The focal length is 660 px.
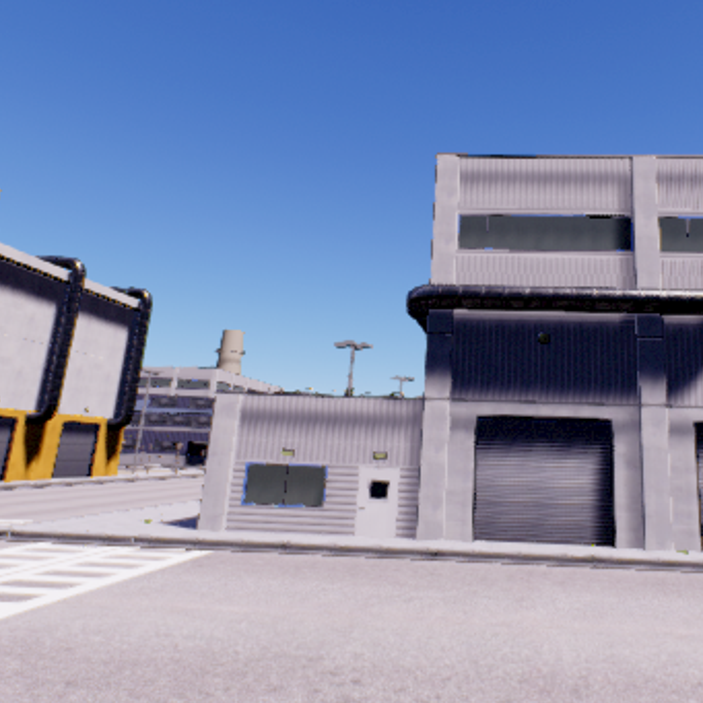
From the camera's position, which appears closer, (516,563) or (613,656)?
(613,656)

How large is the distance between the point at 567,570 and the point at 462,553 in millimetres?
3409

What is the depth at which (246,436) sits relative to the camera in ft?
87.9

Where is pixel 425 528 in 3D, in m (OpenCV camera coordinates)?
(2.89, 6.18, 24.43)

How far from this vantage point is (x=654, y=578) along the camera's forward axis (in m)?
18.7

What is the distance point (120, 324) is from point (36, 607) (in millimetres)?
52438

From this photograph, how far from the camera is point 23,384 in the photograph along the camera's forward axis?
179 feet

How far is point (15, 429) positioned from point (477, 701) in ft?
168

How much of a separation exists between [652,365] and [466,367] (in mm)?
6958

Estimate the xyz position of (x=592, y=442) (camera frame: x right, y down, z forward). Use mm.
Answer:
(9049, 3339, 23849)

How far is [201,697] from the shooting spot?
10013mm

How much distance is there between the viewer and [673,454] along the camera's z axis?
22807mm

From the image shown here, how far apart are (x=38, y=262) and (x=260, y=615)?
4540cm

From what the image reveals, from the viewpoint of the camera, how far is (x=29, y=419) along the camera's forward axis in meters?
54.8

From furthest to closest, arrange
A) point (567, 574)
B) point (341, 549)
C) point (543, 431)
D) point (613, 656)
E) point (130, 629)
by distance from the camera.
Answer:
1. point (543, 431)
2. point (341, 549)
3. point (567, 574)
4. point (130, 629)
5. point (613, 656)

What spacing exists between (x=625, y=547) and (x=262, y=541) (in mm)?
12350

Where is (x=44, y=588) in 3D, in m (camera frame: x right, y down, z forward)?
(-6.61, 5.15, 17.32)

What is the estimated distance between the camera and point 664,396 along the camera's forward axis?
75.3 feet

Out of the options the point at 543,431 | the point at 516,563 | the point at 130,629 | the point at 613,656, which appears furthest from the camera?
the point at 543,431

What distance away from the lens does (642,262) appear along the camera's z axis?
23780 millimetres

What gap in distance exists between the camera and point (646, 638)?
493 inches

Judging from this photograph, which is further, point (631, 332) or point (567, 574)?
point (631, 332)

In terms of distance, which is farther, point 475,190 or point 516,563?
point 475,190
